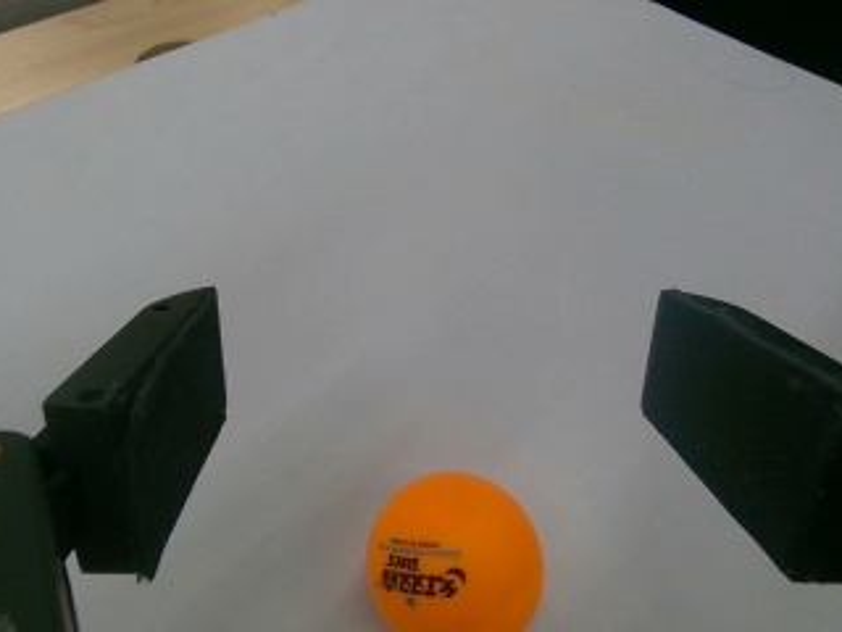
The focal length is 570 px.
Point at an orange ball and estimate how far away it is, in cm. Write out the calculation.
Pixel: (456, 551)
Edges: (367, 551), (540, 551)
Apparent size = 540 − 367 = 173 px
Physical size ≈ 3.8 cm
Depth = focal length × physical size / apparent size = 570 × 3.8 / 173 = 12.5 cm
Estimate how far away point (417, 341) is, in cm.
19.0
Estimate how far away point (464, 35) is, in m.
0.308
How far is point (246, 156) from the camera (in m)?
0.237
